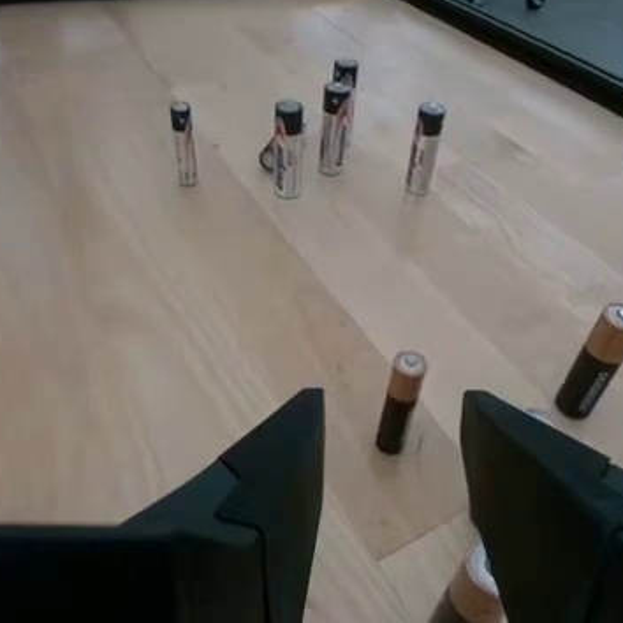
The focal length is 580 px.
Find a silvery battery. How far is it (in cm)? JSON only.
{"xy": [432, 111], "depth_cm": 28.5}
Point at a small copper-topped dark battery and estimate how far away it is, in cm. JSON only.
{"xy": [618, 326], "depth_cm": 18.0}
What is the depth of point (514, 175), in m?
0.340
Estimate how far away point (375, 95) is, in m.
0.401
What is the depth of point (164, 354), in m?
0.216
